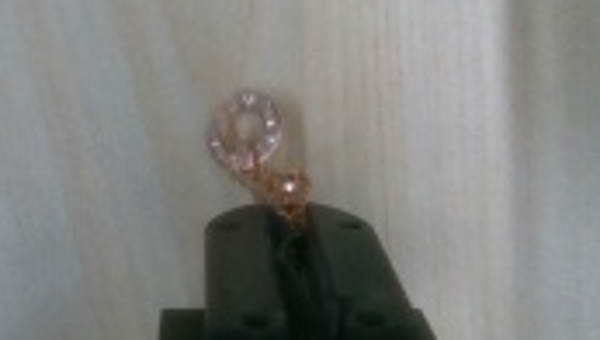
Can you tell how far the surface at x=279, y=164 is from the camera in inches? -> 4.6 inches.
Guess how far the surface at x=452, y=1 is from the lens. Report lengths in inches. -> 4.6 inches.
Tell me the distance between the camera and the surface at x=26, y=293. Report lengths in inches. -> 4.9 inches.
